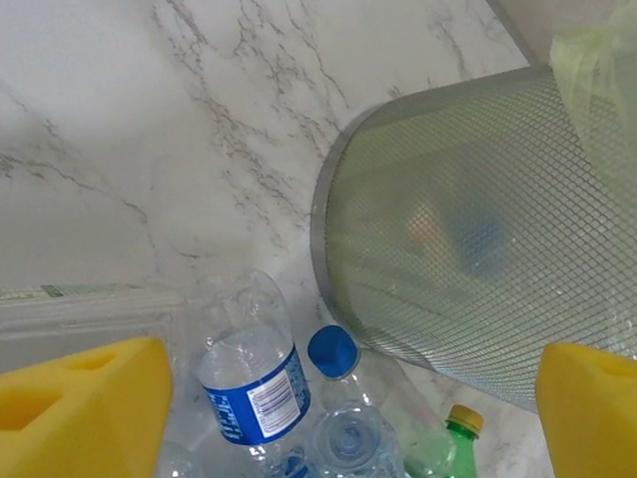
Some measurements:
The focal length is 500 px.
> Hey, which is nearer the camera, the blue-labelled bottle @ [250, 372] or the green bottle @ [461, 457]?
Going with the blue-labelled bottle.
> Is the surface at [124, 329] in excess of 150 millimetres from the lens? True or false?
true
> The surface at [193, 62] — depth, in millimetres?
Approximately 293 millimetres.
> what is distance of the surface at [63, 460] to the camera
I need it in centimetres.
Looks like 6.7 centimetres.
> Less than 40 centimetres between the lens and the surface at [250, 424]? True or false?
true
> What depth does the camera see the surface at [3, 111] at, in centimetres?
The surface at [3, 111] sits about 23.6 centimetres away.
